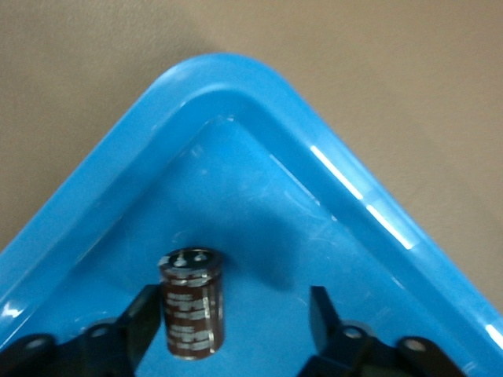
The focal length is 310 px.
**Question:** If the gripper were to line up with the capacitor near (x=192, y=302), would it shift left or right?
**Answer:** left

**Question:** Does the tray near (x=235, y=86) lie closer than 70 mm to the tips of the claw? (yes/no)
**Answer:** No

